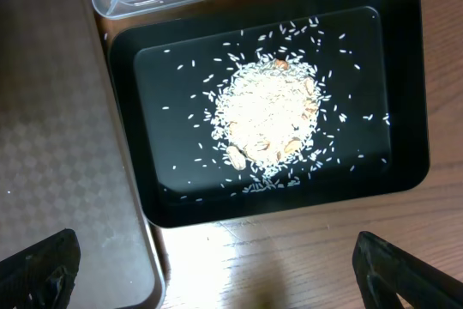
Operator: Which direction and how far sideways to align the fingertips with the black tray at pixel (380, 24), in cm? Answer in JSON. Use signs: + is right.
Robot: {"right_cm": 16.2}
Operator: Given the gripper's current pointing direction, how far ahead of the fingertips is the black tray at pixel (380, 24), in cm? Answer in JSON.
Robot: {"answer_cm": 22.6}
